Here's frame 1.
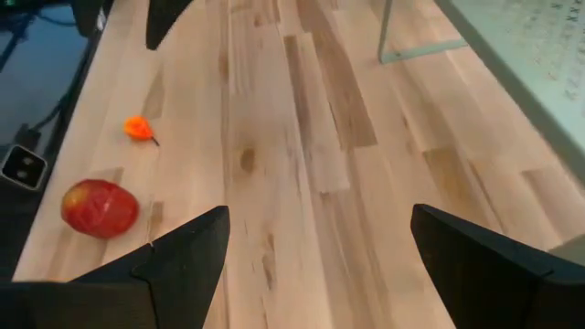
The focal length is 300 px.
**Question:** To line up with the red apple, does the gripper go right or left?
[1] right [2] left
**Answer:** [2] left

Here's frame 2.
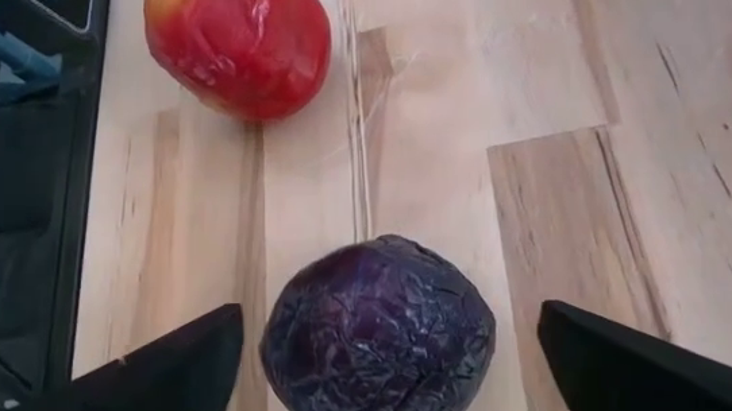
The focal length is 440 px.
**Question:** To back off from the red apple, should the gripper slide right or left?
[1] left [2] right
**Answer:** [2] right

